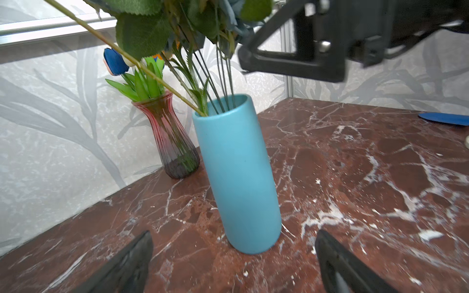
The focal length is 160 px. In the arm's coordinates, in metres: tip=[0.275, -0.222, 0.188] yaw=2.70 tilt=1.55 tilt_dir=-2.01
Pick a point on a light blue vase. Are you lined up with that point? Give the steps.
Light blue vase: pixel (233, 151)
Where the gripper would land if lowered vertically: below the image
Error right in the image ≈ 0.002 m
Error up in the image ≈ 0.098 m
Image right, in the arm's axes = (cos(yaw), sin(yaw)) = (cos(2.70), sin(2.70)) = (-0.904, 0.427)
Image up, in the arm's axes = (-sin(yaw), cos(yaw)) = (-0.427, -0.904)
Move = error right × image right + error up × image up = 0.002 × (-0.904, 0.427) + 0.098 × (-0.427, -0.904) = (-0.044, -0.088) m
Target = tip + move = (0.275, -0.222) + (-0.044, -0.088) = (0.231, -0.310) m
Distance to move = √((-0.044)² + (-0.088)²) = 0.098 m
Lined up (within 0.02 m)? 0.098 ≥ 0.02, so no
